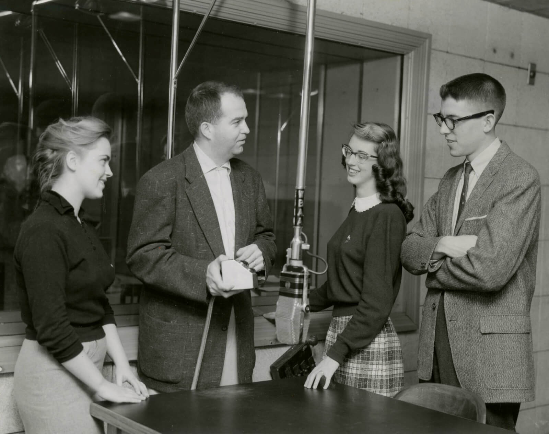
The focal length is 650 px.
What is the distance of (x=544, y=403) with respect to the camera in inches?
159

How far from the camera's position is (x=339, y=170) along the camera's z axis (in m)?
3.71

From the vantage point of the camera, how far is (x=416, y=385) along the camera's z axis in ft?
6.68

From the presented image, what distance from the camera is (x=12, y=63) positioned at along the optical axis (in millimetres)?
3363

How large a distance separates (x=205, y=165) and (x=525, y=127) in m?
2.42

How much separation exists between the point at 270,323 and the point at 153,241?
101cm

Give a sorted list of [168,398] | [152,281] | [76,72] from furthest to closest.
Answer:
1. [76,72]
2. [152,281]
3. [168,398]

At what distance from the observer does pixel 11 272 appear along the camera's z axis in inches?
140

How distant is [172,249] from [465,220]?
40.7 inches

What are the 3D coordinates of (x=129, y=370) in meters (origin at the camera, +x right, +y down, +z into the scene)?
(-0.45, 0.48, 2.03)

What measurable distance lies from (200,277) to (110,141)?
6.72 ft

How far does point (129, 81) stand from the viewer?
12.8 ft

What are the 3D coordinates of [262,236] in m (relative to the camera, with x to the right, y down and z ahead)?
(-0.05, 0.07, 2.46)

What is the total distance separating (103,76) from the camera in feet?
12.5

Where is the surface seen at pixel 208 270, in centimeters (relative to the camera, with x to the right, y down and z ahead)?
(-21, 17, 209)

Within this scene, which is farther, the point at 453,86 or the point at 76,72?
the point at 76,72

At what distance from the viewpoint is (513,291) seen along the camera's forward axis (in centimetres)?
225

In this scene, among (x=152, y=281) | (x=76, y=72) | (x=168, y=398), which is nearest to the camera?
(x=168, y=398)

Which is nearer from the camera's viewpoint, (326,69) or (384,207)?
(384,207)

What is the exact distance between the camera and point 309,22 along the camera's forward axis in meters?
2.11

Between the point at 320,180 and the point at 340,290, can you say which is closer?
the point at 340,290

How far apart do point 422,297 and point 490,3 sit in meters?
1.73

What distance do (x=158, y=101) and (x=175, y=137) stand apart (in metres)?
0.24
